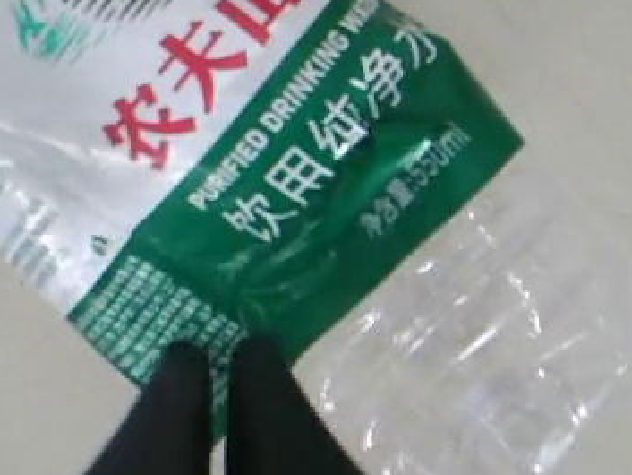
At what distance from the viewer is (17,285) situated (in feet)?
0.638

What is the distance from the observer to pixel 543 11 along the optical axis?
0.161 meters

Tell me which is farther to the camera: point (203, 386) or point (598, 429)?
point (598, 429)

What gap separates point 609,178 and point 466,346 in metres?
0.042

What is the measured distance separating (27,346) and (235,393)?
4.43 inches

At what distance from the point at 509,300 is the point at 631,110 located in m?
0.042

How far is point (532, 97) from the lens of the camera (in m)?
0.165

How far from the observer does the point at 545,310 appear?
17.7 cm

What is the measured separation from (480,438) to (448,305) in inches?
1.11

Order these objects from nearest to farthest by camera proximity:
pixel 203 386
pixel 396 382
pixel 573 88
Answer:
pixel 203 386, pixel 573 88, pixel 396 382

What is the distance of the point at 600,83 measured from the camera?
16.3 cm

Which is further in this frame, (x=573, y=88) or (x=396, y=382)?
(x=396, y=382)

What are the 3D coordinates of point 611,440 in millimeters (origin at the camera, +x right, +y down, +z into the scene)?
(56, 39, 182)

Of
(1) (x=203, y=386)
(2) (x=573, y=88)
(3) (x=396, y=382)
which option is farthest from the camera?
(3) (x=396, y=382)

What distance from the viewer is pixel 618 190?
168 millimetres

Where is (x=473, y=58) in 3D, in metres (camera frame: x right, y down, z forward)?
(0.029, -0.033, 0.165)

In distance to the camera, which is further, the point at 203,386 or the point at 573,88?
the point at 573,88

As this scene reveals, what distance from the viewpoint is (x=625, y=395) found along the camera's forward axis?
179 mm

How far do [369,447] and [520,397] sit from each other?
0.032 m

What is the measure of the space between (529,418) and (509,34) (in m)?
0.075

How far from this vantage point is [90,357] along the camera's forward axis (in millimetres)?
196

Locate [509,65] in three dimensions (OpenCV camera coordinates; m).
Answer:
(0.035, -0.032, 0.165)

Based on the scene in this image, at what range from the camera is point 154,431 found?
9.1 centimetres
